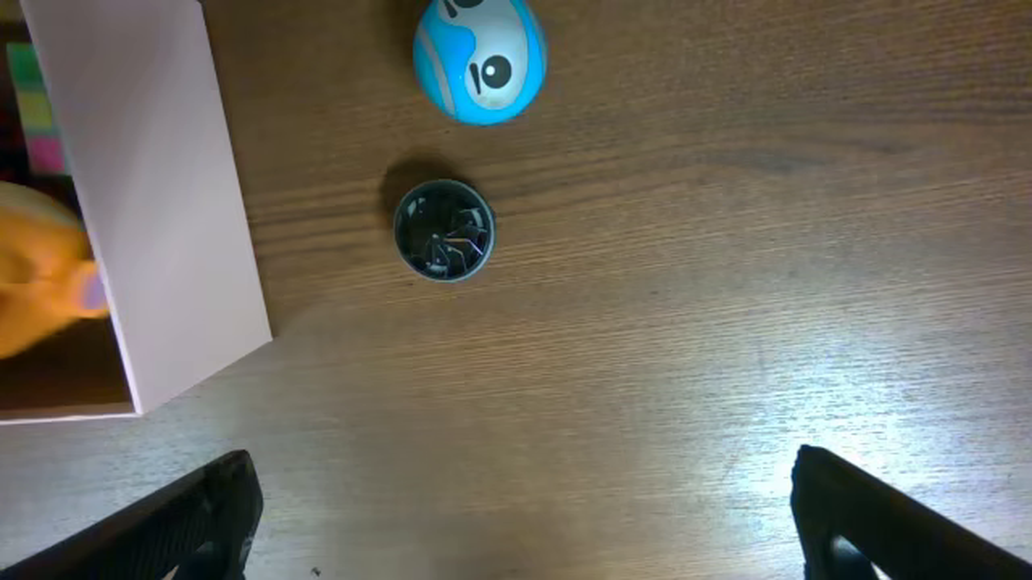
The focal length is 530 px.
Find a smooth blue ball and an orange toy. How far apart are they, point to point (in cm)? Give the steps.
Smooth blue ball: at (481, 50), depth ≈ 21.1 cm
Orange toy: at (52, 289), depth ≈ 23.5 cm
Offset across the image ≈ 21.8 cm
Depth offset = 23.5 - 21.1 = 2.4 cm
Distance = sqrt(offset across the image^2 + depth offset^2) = sqrt(21.8^2 + 2.4^2) = 21.9 cm
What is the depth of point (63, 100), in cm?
18.8
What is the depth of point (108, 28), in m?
0.21
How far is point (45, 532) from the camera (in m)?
0.36
